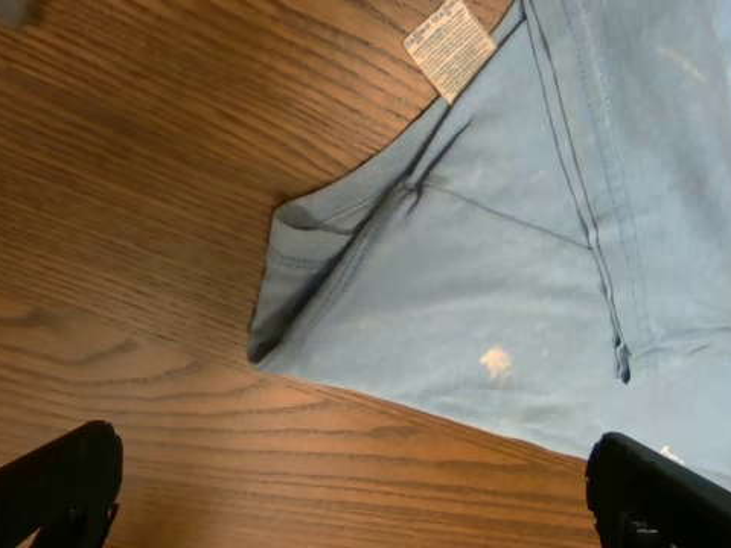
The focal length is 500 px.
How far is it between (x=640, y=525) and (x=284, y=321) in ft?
0.52

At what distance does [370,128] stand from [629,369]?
0.18 m

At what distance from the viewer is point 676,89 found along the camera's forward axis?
19.4 cm

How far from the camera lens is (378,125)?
0.19 metres

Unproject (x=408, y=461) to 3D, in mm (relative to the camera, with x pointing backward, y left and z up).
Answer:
(-258, -22, -98)

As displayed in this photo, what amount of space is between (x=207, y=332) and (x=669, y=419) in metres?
0.24

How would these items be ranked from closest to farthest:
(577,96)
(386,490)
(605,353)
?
(577,96) → (605,353) → (386,490)

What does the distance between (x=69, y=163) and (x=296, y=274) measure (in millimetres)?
96

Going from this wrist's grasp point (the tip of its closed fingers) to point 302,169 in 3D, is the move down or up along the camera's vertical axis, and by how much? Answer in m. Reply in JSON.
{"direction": "up", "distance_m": 0.075}

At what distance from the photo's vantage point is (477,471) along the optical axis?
0.873 feet

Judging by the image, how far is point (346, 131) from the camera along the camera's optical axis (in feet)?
0.63

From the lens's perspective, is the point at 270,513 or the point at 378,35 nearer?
the point at 378,35

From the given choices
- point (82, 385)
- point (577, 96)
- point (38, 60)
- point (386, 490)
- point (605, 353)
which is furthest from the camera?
point (386, 490)

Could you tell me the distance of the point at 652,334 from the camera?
0.789 ft

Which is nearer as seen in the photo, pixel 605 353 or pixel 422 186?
pixel 422 186

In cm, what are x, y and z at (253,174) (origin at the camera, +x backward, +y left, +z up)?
(-19.4, 4.4, 3.9)

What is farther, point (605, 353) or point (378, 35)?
point (605, 353)

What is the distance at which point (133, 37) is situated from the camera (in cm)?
17.2

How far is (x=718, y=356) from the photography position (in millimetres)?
252

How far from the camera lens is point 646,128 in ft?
0.65

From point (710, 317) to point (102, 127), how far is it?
28.2 cm

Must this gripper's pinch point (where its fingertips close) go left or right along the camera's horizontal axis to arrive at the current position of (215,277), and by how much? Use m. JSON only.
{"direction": "left", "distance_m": 0.061}

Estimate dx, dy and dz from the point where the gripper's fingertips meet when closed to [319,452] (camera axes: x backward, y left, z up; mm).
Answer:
(-154, 21, -56)

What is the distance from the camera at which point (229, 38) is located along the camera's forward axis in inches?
6.92

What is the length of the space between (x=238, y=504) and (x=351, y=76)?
21.6 cm

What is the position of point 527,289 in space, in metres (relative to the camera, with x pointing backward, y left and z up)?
(-0.223, -0.073, -0.007)

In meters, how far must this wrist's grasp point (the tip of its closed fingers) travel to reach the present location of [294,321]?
0.12
